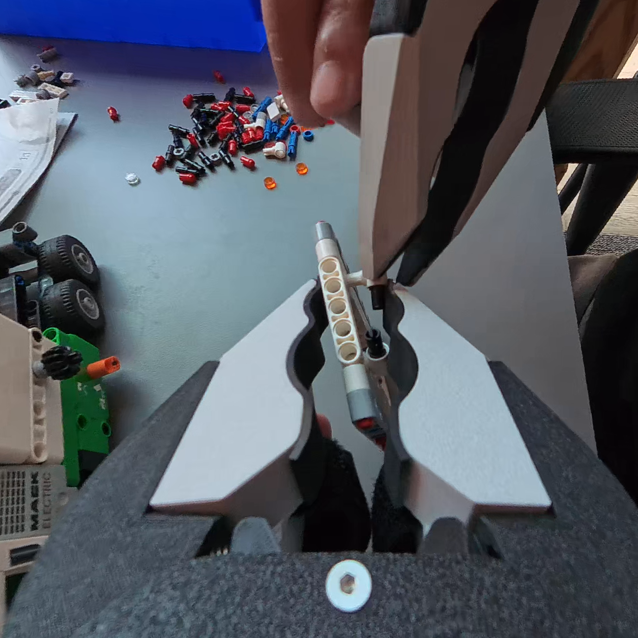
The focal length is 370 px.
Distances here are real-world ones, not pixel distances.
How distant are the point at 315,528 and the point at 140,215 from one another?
22.9cm

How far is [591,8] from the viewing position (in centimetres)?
11.5

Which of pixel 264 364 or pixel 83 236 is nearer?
pixel 264 364

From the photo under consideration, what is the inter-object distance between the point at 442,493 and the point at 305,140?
0.274 m

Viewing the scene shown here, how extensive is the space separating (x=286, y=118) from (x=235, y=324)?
0.174 meters

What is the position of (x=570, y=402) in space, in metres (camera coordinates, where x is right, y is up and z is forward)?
(0.129, -0.043, 0.177)

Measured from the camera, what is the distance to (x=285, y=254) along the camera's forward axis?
23.8 cm

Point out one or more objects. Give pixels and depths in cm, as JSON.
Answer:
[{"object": "black chair", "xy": [632, 122], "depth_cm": 29.1}, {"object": "small white connector", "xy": [363, 276], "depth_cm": 12.6}, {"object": "small lego sub-assembly", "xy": [346, 317], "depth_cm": 11.3}]

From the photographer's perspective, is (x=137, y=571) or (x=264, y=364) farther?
(x=264, y=364)

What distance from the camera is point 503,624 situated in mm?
43

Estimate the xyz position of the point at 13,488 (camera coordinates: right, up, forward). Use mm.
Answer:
(-97, -55, 130)

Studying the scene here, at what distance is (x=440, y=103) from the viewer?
94 millimetres

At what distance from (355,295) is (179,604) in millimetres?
96

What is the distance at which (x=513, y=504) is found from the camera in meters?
0.060

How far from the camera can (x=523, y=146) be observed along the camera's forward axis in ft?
0.850

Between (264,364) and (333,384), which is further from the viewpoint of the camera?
(333,384)

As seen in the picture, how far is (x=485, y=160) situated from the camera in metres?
0.113

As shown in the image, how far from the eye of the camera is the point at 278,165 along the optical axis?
0.274 metres
